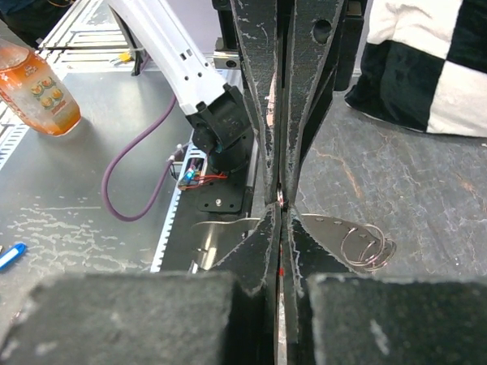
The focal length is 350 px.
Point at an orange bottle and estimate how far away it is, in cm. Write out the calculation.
Location: (18, 75)
Endpoints: (2, 98), (42, 58)
Size in the image = √((42 − 2)² + (98 − 58)²) = 57 px
Real size ≈ 9.6 cm
Depth = focal length × real size ÷ size in the image = 350 × 9.6 ÷ 57 = 58.9 cm
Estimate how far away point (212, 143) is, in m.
0.483
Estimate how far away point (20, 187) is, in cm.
59.6
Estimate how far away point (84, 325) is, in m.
0.031
